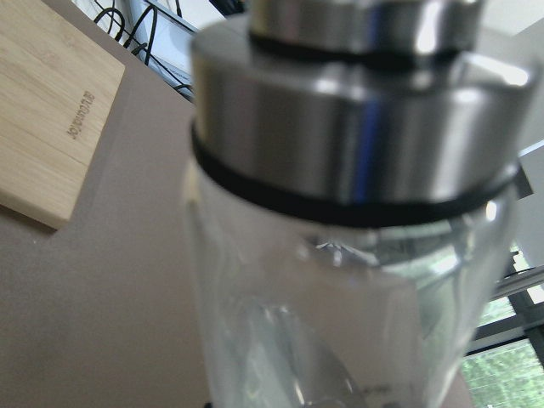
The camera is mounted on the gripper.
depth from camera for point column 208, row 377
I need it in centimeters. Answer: 36.9 cm
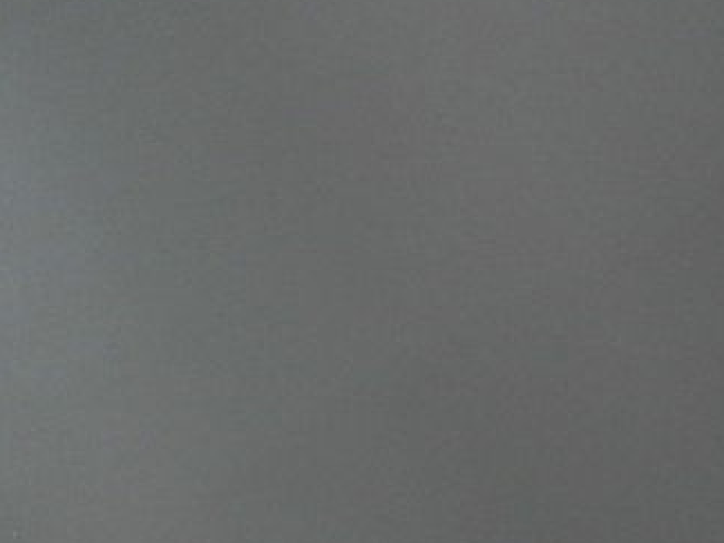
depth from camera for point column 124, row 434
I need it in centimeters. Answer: 45.8 cm
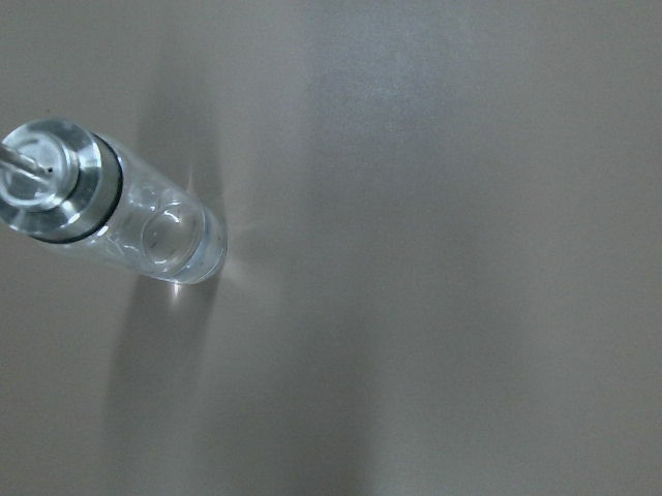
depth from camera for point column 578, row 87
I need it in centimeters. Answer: 36.2 cm
